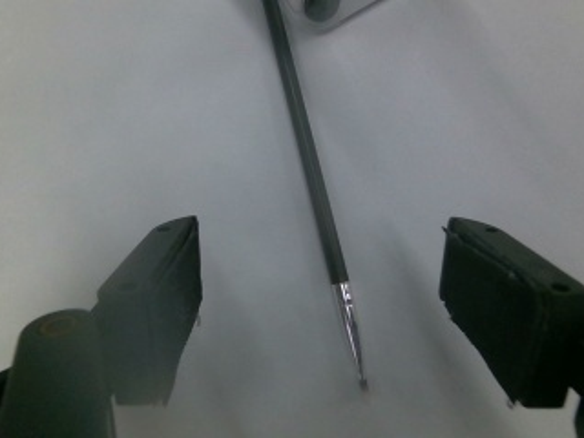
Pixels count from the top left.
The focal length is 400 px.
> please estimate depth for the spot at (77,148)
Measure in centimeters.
Measured from the camera, the spot at (77,148) is 14.2 cm away.
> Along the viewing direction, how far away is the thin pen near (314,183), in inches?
Along the camera's viewing axis, the thin pen near (314,183) is 5.3 in out.
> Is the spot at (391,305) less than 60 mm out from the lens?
No.
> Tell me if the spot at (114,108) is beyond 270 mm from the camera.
No.
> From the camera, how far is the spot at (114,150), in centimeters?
The camera sees the spot at (114,150) at a depth of 14.1 cm.
